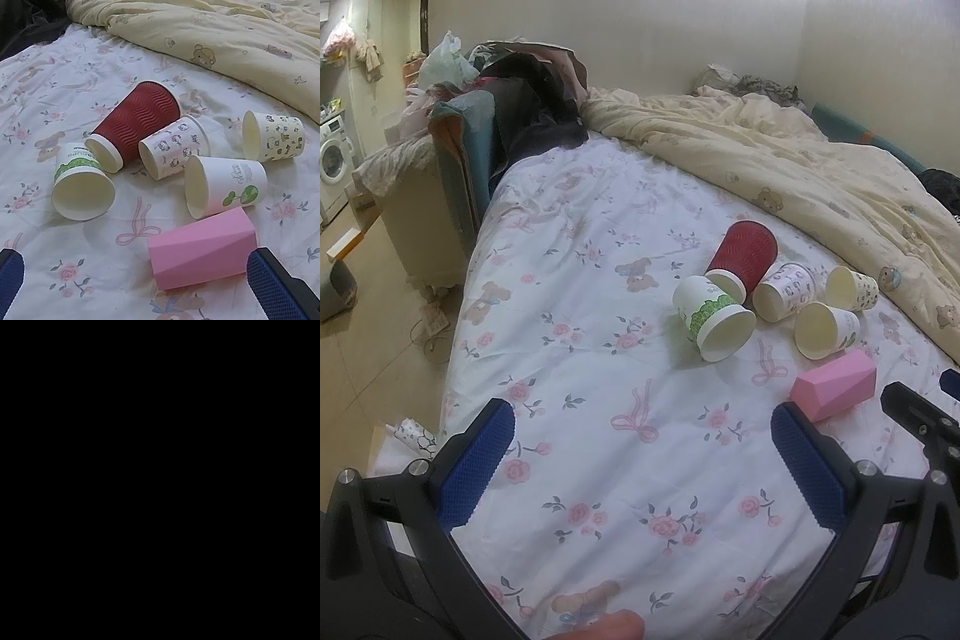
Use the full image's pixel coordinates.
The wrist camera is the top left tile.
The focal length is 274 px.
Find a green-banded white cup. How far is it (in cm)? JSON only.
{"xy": [82, 182], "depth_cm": 29.3}
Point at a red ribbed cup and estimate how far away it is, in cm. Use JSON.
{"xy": [135, 132], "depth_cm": 35.3}
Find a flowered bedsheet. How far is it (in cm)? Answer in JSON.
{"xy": [39, 100], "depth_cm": 50.6}
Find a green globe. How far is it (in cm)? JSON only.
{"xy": [224, 187], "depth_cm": 26.8}
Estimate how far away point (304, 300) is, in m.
0.068
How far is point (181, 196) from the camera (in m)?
0.330
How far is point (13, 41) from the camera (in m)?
0.825
